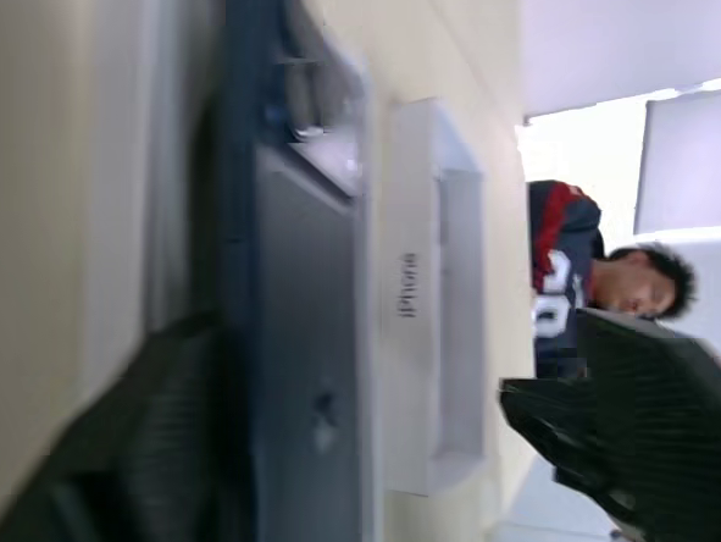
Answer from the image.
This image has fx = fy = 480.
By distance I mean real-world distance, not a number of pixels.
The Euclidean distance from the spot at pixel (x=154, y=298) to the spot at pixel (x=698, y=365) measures 91 mm.
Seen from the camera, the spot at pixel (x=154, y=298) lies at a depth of 92 mm.
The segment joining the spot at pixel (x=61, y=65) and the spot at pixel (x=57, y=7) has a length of 12 mm.
